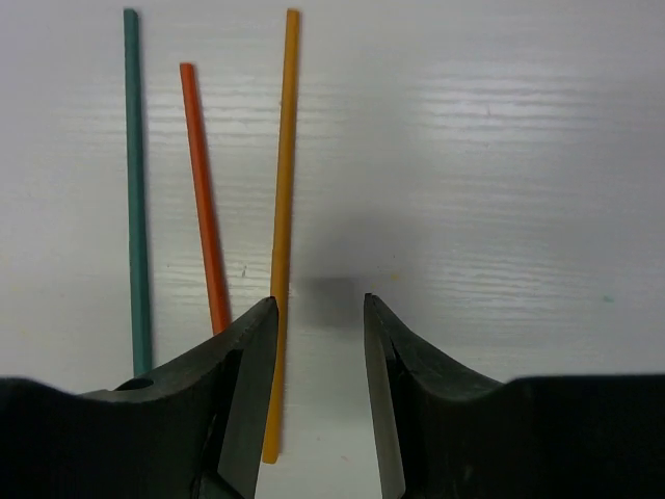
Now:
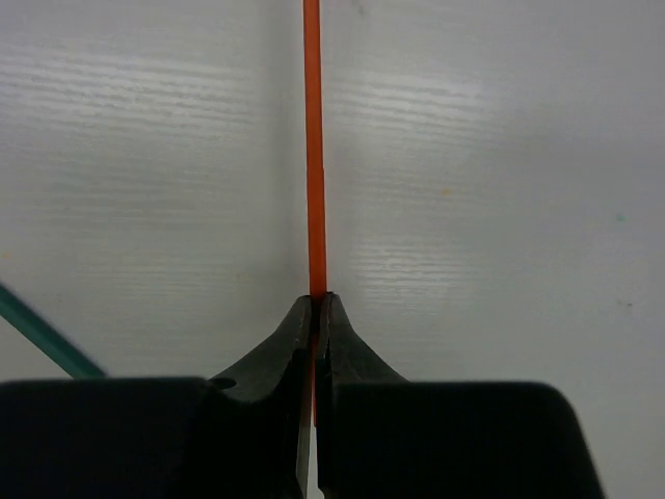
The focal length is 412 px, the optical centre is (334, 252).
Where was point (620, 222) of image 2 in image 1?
[610, 301]
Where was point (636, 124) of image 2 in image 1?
[616, 192]
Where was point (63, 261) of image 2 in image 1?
[60, 340]
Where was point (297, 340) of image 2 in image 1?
on the gripper
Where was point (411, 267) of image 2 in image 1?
hidden
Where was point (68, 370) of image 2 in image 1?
hidden
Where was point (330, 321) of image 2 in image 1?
on the gripper
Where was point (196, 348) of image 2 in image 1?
hidden
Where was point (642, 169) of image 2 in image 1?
[632, 242]
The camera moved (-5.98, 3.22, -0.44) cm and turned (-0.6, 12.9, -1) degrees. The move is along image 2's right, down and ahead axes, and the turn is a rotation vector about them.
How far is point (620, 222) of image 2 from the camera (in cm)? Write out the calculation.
Match in image 1: (610, 301)
Lens distortion: small
Corrected for the turn = (610, 301) rotated by (0.6, -12.9, 1) degrees = (491, 295)
Disparity in x = 491 - 620 = -129 px
Pixels from centre = 491 - 334 = 157 px
Depth = (focal length * move right - pixels from centre * move ahead) / disparity = (412 * (-5.98) - 157 * (-0.44)) / (-129) = (-2463.76 - (-69.08)) / (-129) = -2394.68 / (-129) = 18.6 cm
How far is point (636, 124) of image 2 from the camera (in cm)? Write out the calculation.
Match in image 1: (616, 192)
Lens distortion: small
Corrected for the turn = (616, 192) rotated by (0.6, -12.9, 1) degrees = (497, 198)
Disparity in x = 497 - 636 = -139 px
Pixels from centre = 497 - 334 = 163 px
Depth = (focal length * move right - pixels from centre * move ahead) / disparity = (412 * (-5.98) - 163 * (-0.44)) / (-139) = (-2463.76 - (-71.72)) / (-139) = -2392.04 / (-139) = 17.2 cm
